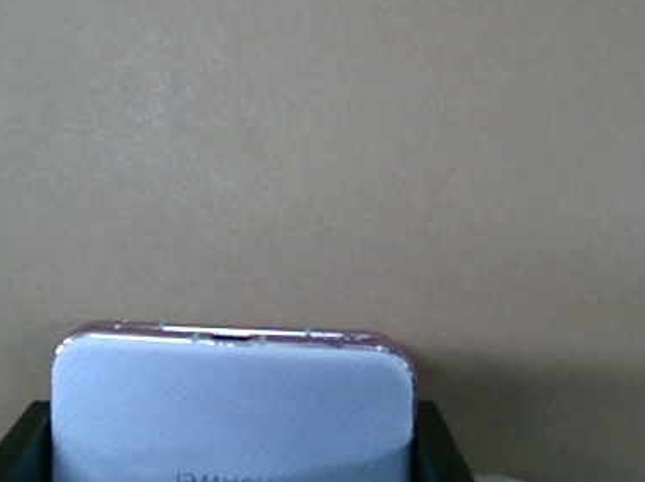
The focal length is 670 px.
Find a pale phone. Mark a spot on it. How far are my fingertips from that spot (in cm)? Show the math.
Where the fingertips would meet: pixel (232, 425), depth ~ 16.4 cm
Pale phone: pixel (221, 450), depth ~ 13.0 cm
Forward = object depth - fingertip depth = 13.0 - 16.4 = -3.4 cm
Right of the fingertips ~ 0.0 cm
Down from the fingertips ~ -0.8 cm
Straight-line distance = sqrt(forward**2 + right**2 + down**2) = sqrt((-3.4)**2 + 0.0**2 + (-0.8)**2) = 3.5 cm
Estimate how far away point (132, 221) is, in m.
0.161
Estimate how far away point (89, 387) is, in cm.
13.2
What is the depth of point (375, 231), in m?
0.158
